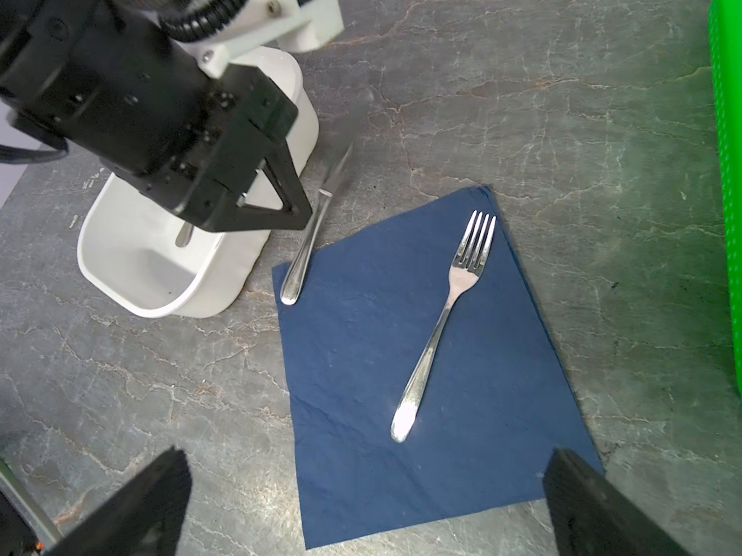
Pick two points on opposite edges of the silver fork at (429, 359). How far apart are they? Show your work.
Real size ~ 17.2 cm
Endpoints: (396, 441), (488, 214)
Apparent size = sqrt((488 - 396)**2 + (441 - 214)**2) = 245 px
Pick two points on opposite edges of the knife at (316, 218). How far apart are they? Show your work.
Real size ~ 21.4 cm
Endpoints: (284, 303), (365, 89)
Apparent size = sqrt((365 - 284)**2 + (303 - 89)**2) = 229 px
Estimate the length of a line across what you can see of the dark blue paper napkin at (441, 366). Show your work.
Real size ~ 19.7 cm
Endpoints: (293, 427), (543, 326)
Apparent size = sqrt((543 - 293)**2 + (427 - 326)**2) = 270 px
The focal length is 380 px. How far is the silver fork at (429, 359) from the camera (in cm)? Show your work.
Distance from the camera = focal length * real size / apparent size = 380 * 17.2 / 245 = 26.7 cm
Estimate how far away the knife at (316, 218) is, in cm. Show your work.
Distance from the camera = focal length * real size / apparent size = 380 * 21.4 / 229 = 35.5 cm
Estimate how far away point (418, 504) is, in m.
0.250
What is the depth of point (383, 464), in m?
0.264
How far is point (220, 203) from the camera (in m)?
0.158
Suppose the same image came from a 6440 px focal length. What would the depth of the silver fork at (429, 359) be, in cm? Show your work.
Distance from the camera = focal length * real size / apparent size = 6440 * 17.2 / 245 = 452.1 cm
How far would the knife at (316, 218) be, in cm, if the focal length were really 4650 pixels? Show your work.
Distance from the camera = focal length * real size / apparent size = 4650 * 21.4 / 229 = 434.5 cm
